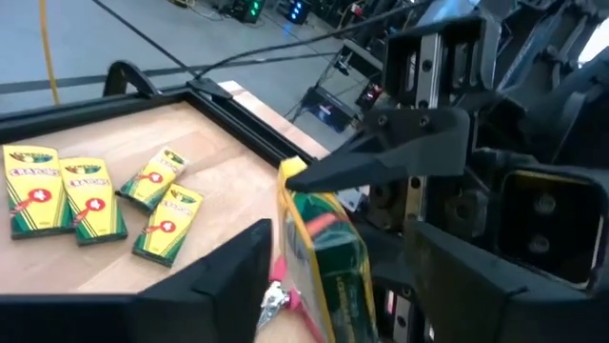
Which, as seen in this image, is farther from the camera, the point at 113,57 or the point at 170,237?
the point at 113,57

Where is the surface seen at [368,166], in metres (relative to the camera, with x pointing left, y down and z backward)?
(-0.025, -0.004, -0.126)

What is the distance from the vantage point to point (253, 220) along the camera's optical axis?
0.384 m

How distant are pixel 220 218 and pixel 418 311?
251mm

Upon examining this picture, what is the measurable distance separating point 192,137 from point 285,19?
19.252 ft

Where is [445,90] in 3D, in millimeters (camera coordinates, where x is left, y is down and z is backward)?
(-71, -44, -158)

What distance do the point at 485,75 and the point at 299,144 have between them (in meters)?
0.472

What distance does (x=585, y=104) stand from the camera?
0.163 meters

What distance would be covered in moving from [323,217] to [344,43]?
1.120m

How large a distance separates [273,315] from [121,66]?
1.285 ft

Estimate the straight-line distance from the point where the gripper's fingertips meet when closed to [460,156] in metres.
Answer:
0.066

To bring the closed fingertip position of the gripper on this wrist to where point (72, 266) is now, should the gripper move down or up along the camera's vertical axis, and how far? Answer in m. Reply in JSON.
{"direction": "down", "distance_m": 0.053}

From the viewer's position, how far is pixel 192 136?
0.447m

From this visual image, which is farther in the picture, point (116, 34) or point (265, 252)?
point (116, 34)

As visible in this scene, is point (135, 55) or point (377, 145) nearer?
point (377, 145)

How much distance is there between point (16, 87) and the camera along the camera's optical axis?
4.862ft

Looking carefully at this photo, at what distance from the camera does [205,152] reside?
0.433m

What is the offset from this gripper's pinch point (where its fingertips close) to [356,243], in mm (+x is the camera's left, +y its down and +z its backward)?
(-3, -1, 26)

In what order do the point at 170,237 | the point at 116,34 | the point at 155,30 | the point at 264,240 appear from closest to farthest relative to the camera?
the point at 264,240
the point at 170,237
the point at 116,34
the point at 155,30

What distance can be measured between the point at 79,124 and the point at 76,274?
7.56 inches

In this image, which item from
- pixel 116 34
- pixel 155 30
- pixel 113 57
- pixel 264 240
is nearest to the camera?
pixel 264 240

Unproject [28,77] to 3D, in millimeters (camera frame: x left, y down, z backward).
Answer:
(1430, -498, -1564)

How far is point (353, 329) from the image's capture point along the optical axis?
0.086 m

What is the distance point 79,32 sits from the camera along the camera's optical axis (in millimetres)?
2112

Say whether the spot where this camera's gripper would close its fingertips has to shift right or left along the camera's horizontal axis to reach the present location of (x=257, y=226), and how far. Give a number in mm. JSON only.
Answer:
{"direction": "left", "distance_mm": 26}

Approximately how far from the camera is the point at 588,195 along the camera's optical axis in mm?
121

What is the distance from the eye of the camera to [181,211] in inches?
12.67
